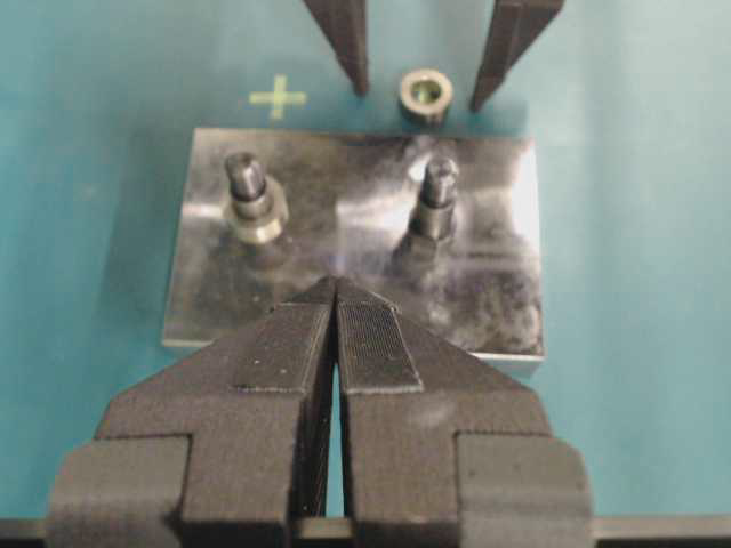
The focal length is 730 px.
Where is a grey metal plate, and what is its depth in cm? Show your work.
Position in the image: (471, 288)
Edge pixels: (179, 236), (538, 250)
Span in pixels = √((538 - 179)² + (250 - 236)²) = 359 px
True span ≈ 14.6 cm
Distance = focal length · true span / span in pixels = 730 · 14.6 / 359 = 29.7 cm
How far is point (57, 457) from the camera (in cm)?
28.6
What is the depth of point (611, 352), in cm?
29.7
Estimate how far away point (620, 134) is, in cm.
33.9
